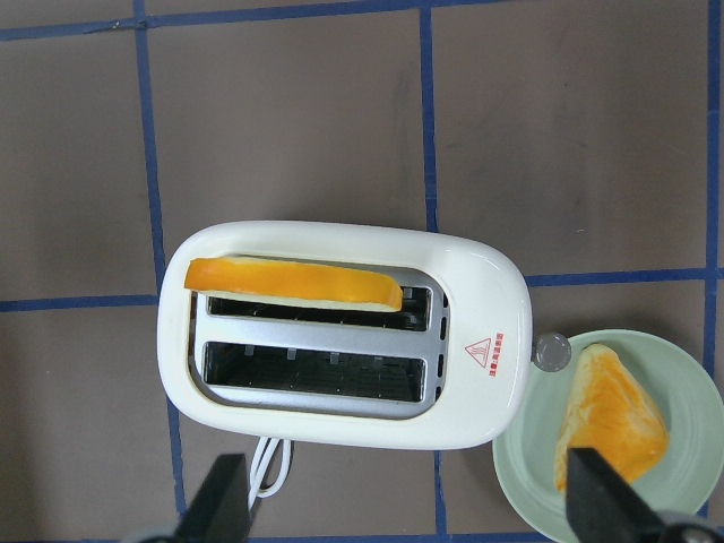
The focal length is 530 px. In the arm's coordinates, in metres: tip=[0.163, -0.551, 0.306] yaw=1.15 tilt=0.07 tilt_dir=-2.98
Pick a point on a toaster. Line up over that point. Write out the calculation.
Toaster: at (428, 373)
Spot straight below the gripper: (396, 356)
Gap right in the image ≈ 0.019 m
Gap up in the image ≈ -0.010 m
Image right, in the arm's axes = (cos(yaw), sin(yaw)) = (cos(1.15), sin(1.15)) = (0.408, 0.913)
Image up, in the arm's axes = (-sin(yaw), cos(yaw)) = (-0.913, 0.408)
Move = gap right × image right + gap up × image up = 0.019 × (0.408, 0.913) + (-0.010) × (-0.913, 0.408) = (0.017, 0.013) m
Goal = tip + move = (0.163, -0.551) + (0.017, 0.013) = (0.180, -0.538) m
Distance to move = √(0.017² + 0.013²) = 0.021 m
Lined up to begin with (within 0.02 m)? 0.021 ≥ 0.02, so no
